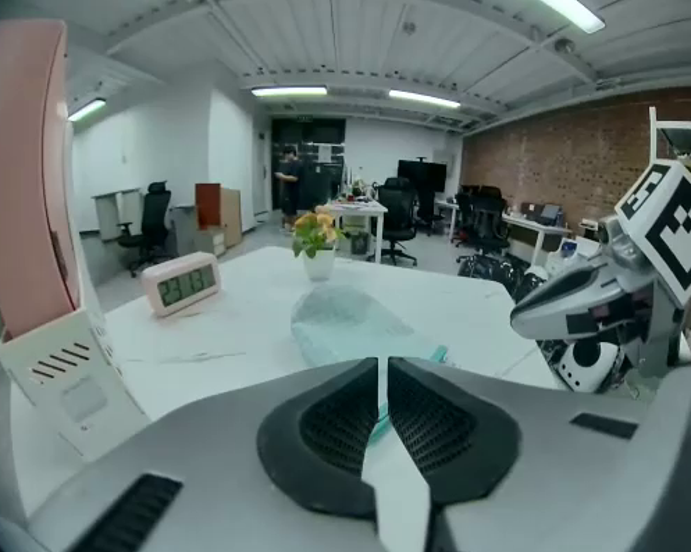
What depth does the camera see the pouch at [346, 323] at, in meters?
About 0.274 meters.

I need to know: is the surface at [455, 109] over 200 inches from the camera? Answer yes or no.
No.

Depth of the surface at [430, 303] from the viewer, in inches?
Looks like 14.4 inches.

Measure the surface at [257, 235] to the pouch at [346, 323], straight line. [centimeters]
About 385.8 centimeters, straight-line.

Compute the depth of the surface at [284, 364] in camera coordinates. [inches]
Maybe 9.7 inches.

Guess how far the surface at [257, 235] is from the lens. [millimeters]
About 3701 millimeters.

